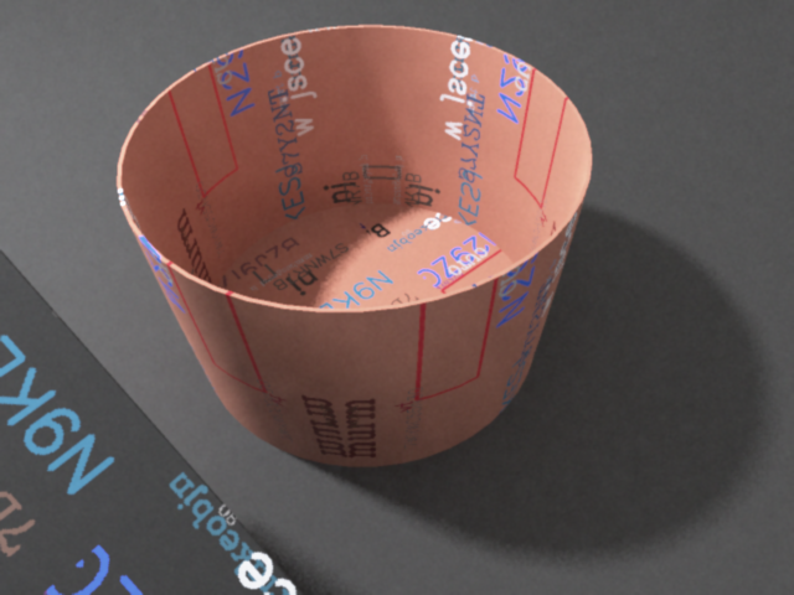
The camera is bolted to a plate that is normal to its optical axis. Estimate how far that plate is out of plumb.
49°
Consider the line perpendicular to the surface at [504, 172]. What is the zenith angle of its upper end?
87°
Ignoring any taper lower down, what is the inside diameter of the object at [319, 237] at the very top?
166 millimeters
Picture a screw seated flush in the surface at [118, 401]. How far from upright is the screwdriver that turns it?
31°
